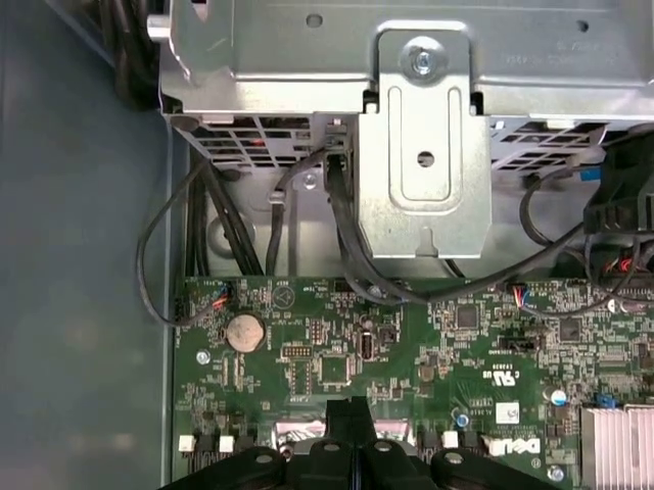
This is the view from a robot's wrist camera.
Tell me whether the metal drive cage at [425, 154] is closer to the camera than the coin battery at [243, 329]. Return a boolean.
True

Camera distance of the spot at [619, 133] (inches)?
6.7 inches

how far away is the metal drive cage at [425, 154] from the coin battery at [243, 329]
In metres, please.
0.131 metres

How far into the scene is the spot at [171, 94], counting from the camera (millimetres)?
148 millimetres

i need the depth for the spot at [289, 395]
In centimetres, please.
22.2 centimetres

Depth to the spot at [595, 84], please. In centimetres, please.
14.9 centimetres

